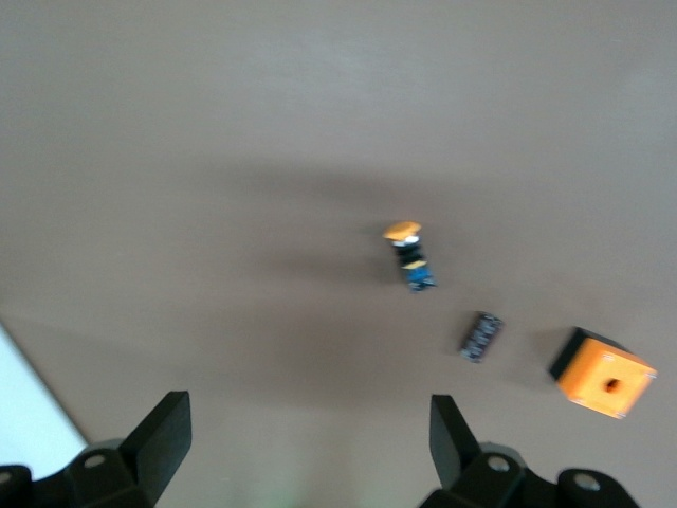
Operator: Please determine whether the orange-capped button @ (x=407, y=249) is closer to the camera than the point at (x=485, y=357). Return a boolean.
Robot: True
